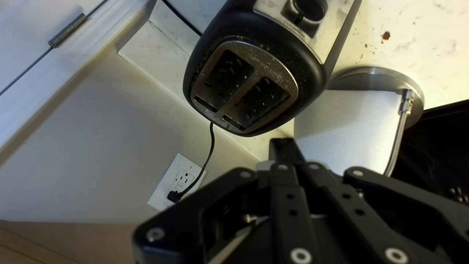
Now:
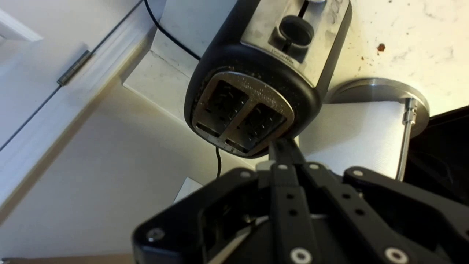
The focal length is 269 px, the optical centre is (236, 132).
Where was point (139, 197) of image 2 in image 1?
[128, 169]
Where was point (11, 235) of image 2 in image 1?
out of view
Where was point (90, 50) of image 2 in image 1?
[85, 13]
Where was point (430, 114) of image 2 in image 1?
[424, 107]
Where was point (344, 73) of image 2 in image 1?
[345, 59]
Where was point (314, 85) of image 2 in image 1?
[322, 61]
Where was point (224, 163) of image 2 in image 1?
[217, 140]
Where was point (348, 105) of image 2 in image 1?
[346, 93]
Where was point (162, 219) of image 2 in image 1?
on the gripper
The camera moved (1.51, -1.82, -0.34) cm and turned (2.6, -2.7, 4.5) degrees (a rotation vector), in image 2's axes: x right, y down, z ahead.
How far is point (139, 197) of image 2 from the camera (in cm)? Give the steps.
In image 1: (128, 169)
Lens distortion: small
Without the rotation = (128, 169) rotated by (-2.6, 2.7, -4.5) degrees = (145, 189)
Parallax in y = 189 - 197 = -8 px, too small to triangulate
Estimated depth: about 55.8 cm
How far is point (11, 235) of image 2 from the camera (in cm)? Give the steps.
In image 1: out of view, so can't triangulate
Estimated depth: about 45.5 cm
